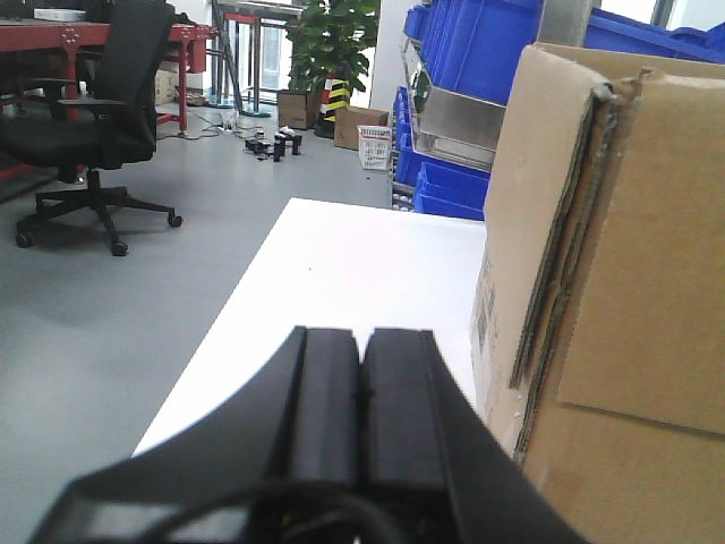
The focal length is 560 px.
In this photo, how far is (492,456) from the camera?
0.252 ft

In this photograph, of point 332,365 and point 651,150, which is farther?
point 651,150

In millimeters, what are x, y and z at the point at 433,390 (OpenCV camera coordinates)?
(14, 24, 91)

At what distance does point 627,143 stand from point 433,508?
0.545 ft

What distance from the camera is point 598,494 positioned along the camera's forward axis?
255mm

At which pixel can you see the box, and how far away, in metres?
(612, 285), 0.213 metres

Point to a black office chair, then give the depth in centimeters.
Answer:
[96,126], 216.6 centimeters

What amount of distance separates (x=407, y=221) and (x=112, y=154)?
1777mm

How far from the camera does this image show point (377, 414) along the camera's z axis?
0.275 ft

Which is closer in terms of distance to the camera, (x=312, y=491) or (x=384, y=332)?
(x=312, y=491)

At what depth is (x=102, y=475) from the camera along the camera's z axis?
64 millimetres

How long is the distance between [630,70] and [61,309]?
1857mm

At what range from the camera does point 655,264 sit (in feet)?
0.682

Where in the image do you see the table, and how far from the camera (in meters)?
[363,261], 0.642 meters

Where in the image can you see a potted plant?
(334, 39)

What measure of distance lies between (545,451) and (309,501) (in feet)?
0.709

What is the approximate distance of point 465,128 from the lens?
84.4cm

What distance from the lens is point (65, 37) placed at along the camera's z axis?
255.8 centimetres

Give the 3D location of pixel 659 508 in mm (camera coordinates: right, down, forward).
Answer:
(140, 119, 252)

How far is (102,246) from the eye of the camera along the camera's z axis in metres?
2.302

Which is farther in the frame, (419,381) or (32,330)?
(32,330)
